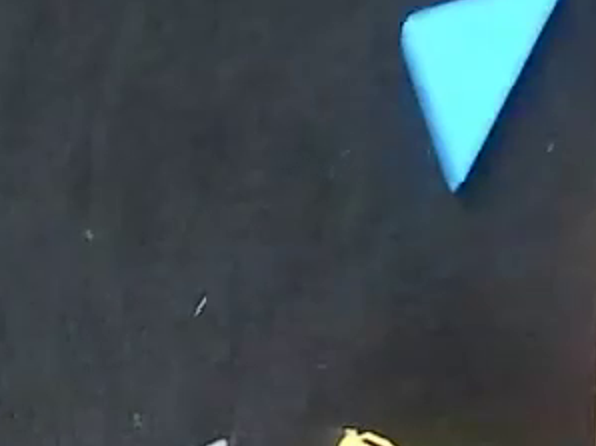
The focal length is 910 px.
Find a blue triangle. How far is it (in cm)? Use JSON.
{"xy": [485, 63], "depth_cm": 17.5}
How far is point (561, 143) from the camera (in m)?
0.182
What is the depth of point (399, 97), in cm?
18.5
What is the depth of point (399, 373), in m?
0.179
